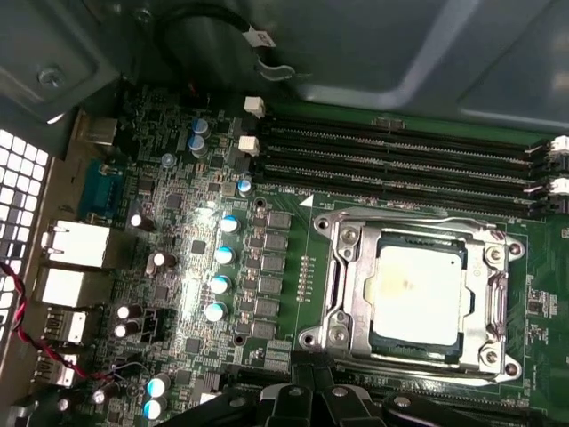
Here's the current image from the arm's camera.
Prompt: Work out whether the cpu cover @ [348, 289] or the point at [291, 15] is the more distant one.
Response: The cpu cover @ [348, 289].

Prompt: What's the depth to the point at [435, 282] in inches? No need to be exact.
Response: 6 in.

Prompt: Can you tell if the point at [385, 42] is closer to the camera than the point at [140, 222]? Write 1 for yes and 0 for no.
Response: 1

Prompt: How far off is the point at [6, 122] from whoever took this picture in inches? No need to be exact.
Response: 5 in.

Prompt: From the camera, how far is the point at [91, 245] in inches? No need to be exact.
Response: 6 in.

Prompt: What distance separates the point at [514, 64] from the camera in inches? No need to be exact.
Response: 5 in.

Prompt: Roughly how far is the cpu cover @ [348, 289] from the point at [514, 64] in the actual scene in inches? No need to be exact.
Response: 5 in.

